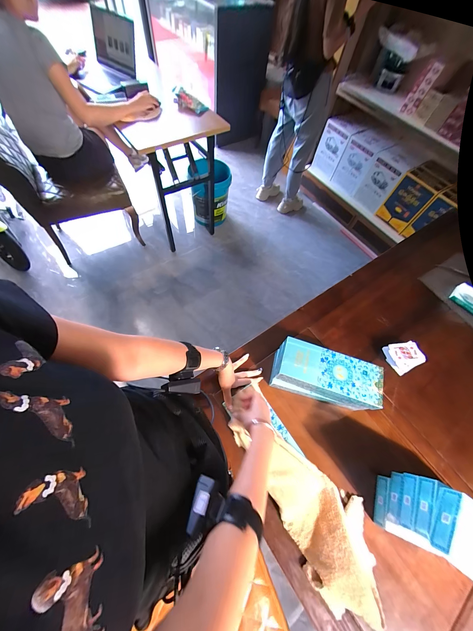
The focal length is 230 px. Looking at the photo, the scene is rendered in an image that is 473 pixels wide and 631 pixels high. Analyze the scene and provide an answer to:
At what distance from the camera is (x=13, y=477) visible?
138 millimetres

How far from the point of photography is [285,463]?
48.8 cm

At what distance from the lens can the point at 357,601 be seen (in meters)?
0.412

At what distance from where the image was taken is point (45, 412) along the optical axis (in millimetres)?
167

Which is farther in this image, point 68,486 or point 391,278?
point 391,278

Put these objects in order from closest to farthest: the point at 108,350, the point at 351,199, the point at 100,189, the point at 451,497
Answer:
the point at 108,350 < the point at 451,497 < the point at 100,189 < the point at 351,199

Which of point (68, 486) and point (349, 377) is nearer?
point (68, 486)

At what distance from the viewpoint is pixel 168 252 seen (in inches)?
65.38

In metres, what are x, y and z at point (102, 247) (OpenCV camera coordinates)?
(-1.188, -0.606, 2.023)

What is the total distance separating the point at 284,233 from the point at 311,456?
1.615m

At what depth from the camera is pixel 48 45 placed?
2.998ft

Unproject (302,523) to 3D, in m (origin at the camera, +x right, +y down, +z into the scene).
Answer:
(0.139, 0.437, 0.478)

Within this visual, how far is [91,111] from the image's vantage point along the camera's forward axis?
1.054 m

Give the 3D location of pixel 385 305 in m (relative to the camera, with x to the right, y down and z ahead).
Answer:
(0.497, -0.034, 0.757)

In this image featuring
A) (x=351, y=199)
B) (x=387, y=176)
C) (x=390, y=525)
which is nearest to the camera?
(x=390, y=525)

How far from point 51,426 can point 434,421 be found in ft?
2.642

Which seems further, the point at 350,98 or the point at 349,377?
the point at 350,98

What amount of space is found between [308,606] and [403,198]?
1.870m

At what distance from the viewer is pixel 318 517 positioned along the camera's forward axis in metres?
0.486

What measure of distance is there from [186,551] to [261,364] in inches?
15.61

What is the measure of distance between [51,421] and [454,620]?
81.6 cm

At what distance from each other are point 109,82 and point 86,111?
69.3 cm

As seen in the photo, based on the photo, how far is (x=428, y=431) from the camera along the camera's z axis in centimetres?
57.8
